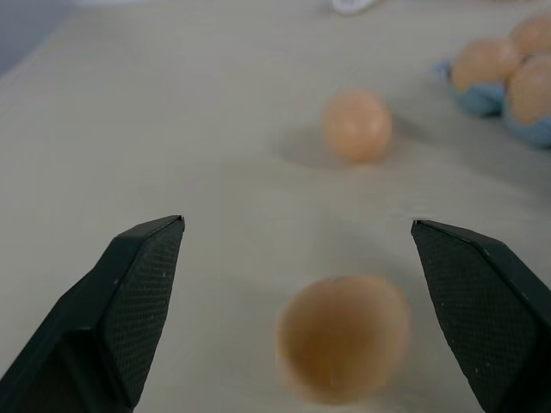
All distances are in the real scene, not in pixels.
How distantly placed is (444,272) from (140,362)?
2.93 inches

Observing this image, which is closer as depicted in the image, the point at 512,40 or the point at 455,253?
the point at 455,253

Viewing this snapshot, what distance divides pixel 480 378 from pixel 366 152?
160mm

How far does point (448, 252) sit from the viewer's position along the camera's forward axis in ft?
0.276

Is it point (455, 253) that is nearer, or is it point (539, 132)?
point (455, 253)

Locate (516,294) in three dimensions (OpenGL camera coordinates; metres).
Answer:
(0.044, -0.016, -0.062)

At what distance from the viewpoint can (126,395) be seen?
0.066 m

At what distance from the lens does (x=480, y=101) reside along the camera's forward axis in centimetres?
22.8

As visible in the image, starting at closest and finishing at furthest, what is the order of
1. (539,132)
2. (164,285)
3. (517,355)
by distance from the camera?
(517,355) → (164,285) → (539,132)

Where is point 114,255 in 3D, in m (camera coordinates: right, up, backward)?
(-0.033, -0.010, -0.070)

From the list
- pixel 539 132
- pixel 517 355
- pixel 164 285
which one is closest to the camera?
pixel 517 355

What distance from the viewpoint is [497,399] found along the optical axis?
65 mm

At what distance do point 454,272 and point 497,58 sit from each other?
198 millimetres

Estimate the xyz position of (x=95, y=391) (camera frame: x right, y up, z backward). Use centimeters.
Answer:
(-3.2, -3.3, -6.0)

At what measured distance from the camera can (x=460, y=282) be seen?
7.8 cm

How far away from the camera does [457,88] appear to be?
239mm

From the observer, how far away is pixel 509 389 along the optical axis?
0.063 m

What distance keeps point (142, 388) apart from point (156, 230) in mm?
35

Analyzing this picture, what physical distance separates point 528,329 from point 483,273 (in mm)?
13

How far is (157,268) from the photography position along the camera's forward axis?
0.267ft

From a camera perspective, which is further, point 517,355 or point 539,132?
point 539,132

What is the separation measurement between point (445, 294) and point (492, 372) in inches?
0.82

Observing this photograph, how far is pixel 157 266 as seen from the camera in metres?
0.081
